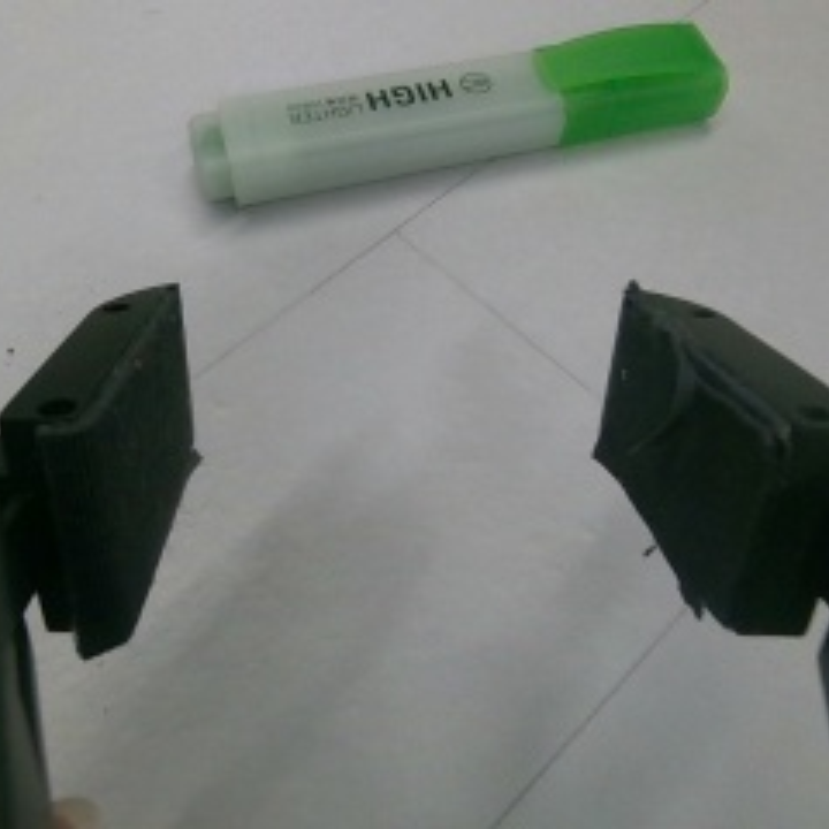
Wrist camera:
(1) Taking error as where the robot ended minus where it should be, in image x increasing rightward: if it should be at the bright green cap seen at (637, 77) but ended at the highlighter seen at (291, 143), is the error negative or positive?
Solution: Negative
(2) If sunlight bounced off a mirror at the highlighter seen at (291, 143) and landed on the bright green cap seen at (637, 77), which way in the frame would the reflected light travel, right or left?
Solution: Right
